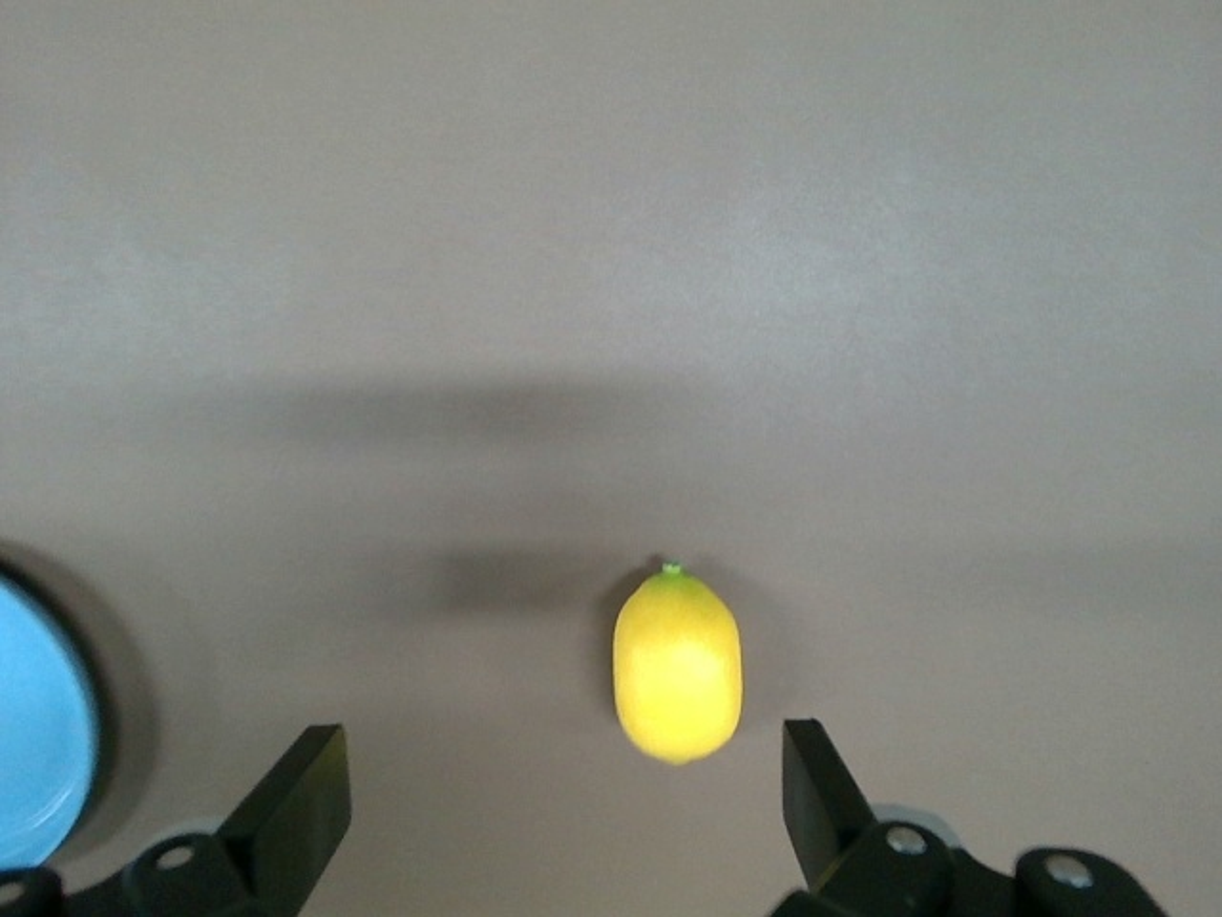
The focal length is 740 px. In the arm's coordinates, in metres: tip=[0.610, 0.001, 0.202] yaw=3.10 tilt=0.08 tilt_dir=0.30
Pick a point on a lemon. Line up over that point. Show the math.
Lemon: at (678, 665)
Spot straight below the gripper: (621, 521)
Offset right in the picture ≈ 0.027 m
Offset up in the picture ≈ -0.051 m
Picture right, in the arm's axes = (cos(yaw), sin(yaw)) = (cos(3.10), sin(3.10)) = (-0.999, 0.042)
Picture up, in the arm's axes = (-sin(yaw), cos(yaw)) = (-0.042, -0.999)
Move = offset right · picture right + offset up · picture up = 0.027 · (-0.999, 0.042) + (-0.051) · (-0.042, -0.999) = (-0.025, 0.052) m
Target = tip + move = (0.610, 0.001) + (-0.025, 0.052) = (0.585, 0.053) m
Distance to move = √((-0.025)² + 0.052²) = 0.058 m
Already lined up (within 0.02 m)? 0.058 ≥ 0.02, so no
